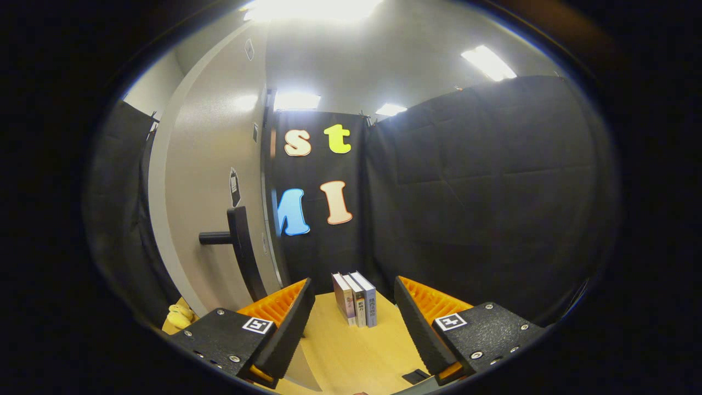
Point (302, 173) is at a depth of 1196 mm.
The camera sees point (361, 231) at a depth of 1282 mm.
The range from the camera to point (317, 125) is 1274 mm.
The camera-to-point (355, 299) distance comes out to 539 mm.
